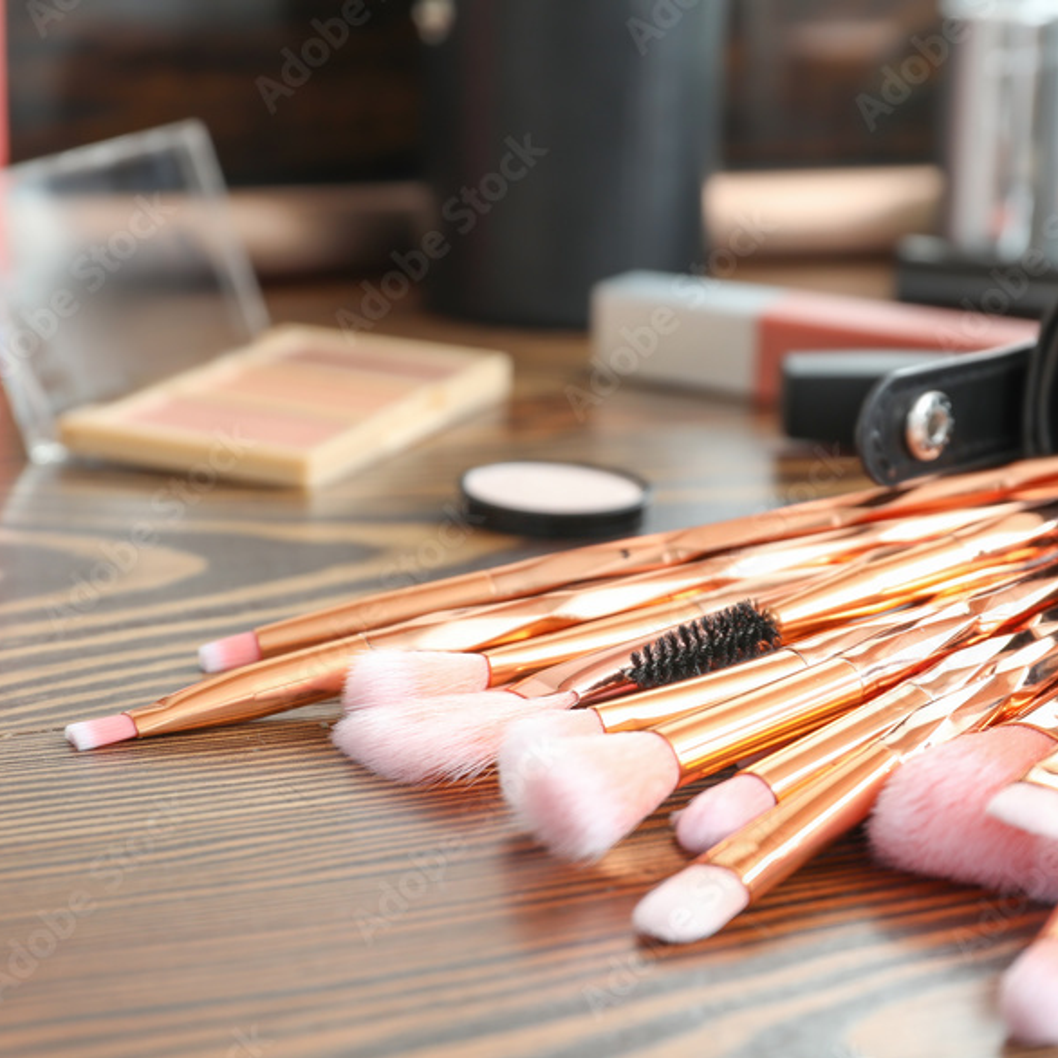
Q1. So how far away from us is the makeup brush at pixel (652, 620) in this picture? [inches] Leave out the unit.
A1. 13.9

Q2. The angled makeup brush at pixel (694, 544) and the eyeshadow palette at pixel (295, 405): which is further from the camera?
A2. eyeshadow palette

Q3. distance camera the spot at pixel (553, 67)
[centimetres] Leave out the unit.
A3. 53.0

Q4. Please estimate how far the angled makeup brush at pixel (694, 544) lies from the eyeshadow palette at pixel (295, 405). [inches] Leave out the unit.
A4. 4.7

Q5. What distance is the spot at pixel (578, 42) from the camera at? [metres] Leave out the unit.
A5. 0.529

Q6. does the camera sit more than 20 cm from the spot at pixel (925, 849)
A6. yes

